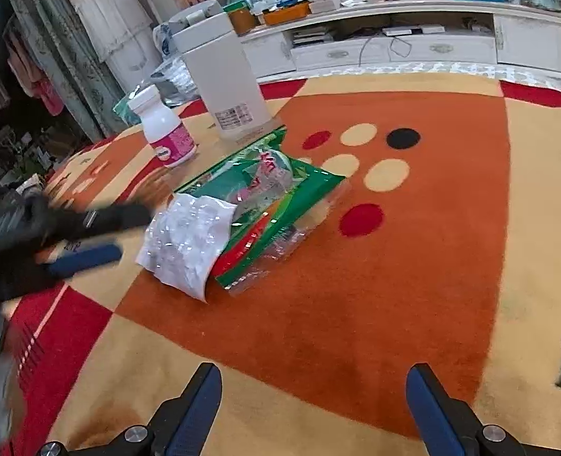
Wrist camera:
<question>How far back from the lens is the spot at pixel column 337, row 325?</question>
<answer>153 mm</answer>
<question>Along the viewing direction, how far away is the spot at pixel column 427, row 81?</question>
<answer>323 mm</answer>
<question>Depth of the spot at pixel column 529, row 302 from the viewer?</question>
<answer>120 mm</answer>
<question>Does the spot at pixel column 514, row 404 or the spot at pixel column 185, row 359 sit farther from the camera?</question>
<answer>the spot at pixel column 185, row 359</answer>
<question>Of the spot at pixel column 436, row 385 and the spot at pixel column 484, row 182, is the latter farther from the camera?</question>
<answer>yes</answer>
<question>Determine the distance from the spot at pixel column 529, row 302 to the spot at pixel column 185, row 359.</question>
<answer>193 mm</answer>
